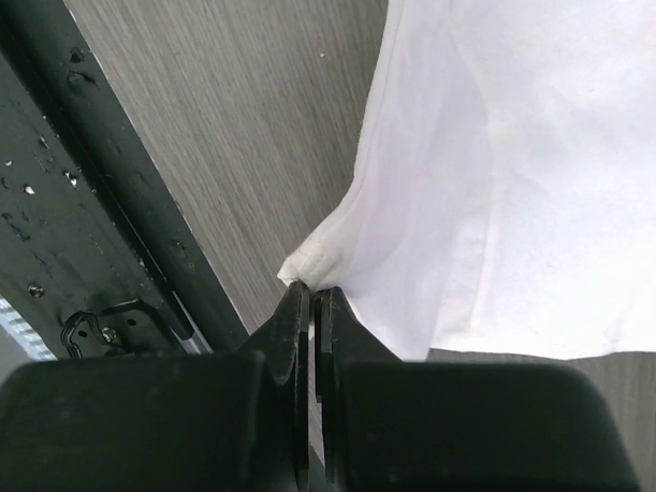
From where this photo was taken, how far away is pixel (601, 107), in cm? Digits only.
20.7
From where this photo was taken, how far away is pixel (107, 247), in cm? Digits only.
26.4
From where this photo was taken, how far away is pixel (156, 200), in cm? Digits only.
25.8
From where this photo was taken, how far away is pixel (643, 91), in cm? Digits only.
20.2
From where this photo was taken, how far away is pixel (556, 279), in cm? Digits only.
26.1
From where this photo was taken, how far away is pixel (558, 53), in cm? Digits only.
19.6
